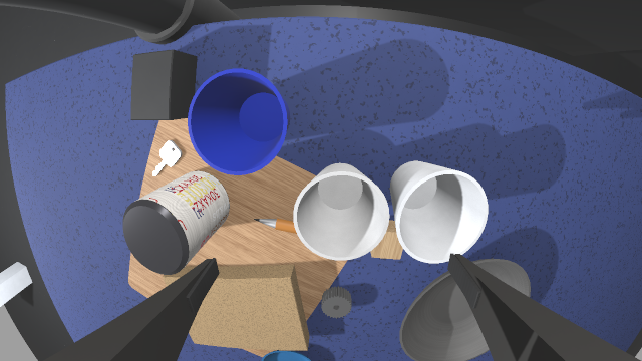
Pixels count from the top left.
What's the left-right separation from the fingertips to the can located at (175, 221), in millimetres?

left: 126 millimetres

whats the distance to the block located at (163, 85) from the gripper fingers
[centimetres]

23 centimetres

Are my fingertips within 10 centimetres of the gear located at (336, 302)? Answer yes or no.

no

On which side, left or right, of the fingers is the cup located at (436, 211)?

right

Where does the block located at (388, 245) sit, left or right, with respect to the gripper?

right

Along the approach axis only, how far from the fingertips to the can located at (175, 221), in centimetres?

9 centimetres

